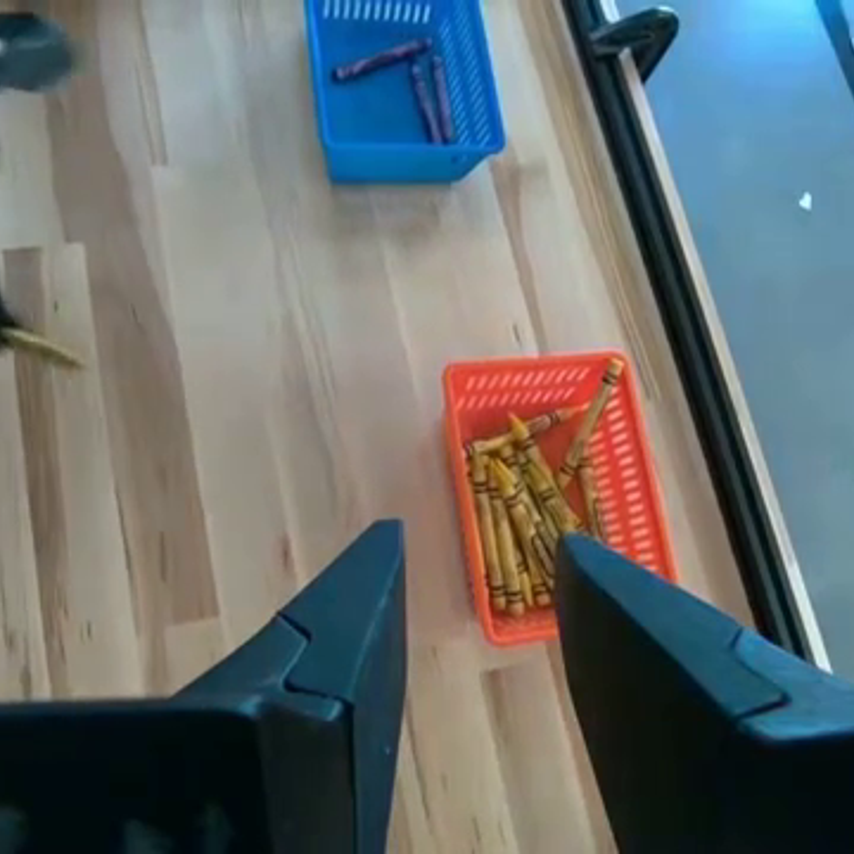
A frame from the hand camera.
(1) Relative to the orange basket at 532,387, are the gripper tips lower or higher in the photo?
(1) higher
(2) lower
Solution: 2
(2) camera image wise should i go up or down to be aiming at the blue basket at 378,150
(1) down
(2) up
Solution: 2
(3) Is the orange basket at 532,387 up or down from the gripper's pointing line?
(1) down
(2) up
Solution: 1
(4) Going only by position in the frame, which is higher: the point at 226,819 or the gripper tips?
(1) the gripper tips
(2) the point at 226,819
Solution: 1
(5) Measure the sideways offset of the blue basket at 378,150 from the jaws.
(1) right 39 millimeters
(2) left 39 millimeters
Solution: 2
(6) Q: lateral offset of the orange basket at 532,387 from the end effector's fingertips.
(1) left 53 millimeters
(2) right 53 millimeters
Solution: 2
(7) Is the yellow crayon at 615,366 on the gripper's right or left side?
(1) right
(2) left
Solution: 1
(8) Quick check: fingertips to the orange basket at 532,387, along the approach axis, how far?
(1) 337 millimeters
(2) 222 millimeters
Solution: 1
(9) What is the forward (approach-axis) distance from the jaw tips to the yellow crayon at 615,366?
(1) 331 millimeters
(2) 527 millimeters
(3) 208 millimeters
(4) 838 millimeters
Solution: 1
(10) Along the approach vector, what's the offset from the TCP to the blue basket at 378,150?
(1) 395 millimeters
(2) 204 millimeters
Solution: 1
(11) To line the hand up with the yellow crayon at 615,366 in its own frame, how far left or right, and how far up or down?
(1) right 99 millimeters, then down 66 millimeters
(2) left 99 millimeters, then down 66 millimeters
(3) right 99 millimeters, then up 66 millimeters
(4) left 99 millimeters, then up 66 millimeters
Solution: 1
